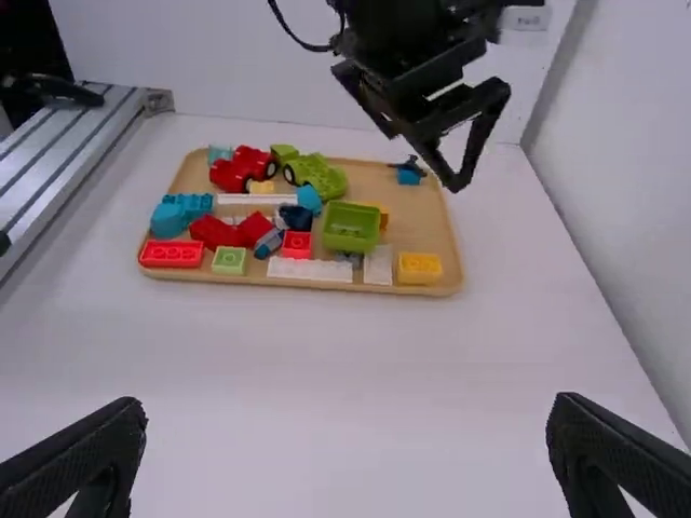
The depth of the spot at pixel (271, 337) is forty-three centimetres.
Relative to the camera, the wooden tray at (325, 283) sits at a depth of forty-seven centimetres.
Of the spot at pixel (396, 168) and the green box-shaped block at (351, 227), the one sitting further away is the spot at pixel (396, 168).
